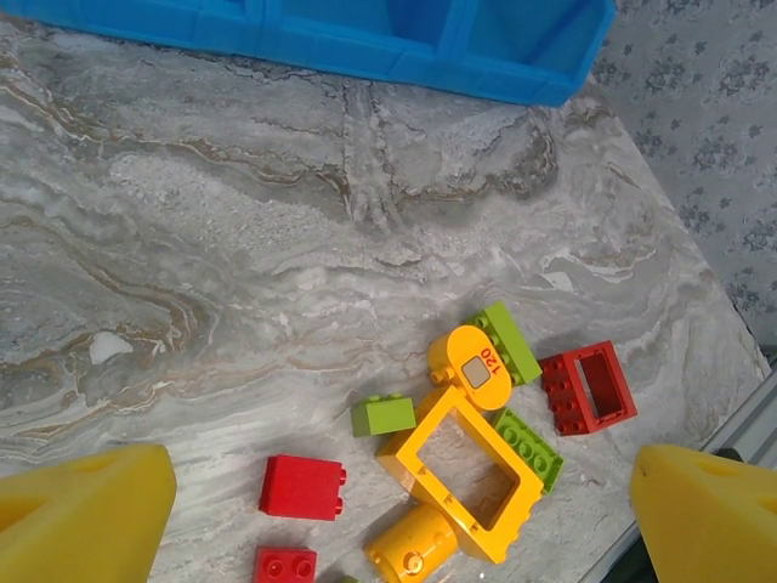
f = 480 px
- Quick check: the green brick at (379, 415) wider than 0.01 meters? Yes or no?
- yes
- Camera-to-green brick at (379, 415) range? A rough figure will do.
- about 0.30 meters
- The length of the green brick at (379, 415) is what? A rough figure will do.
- about 0.04 meters
